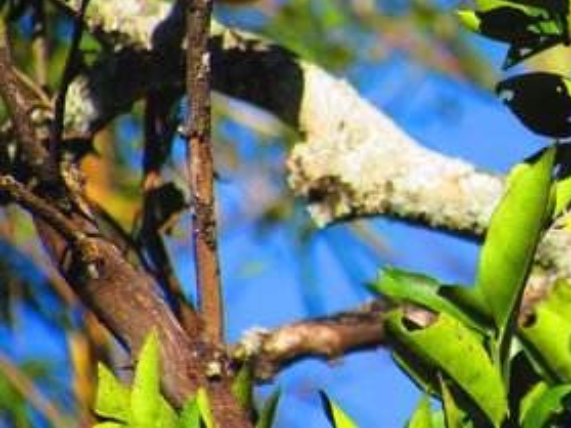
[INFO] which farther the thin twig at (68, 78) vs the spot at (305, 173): the spot at (305, 173)
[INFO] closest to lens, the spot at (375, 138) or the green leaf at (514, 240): the green leaf at (514, 240)
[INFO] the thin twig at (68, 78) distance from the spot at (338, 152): 2 feet
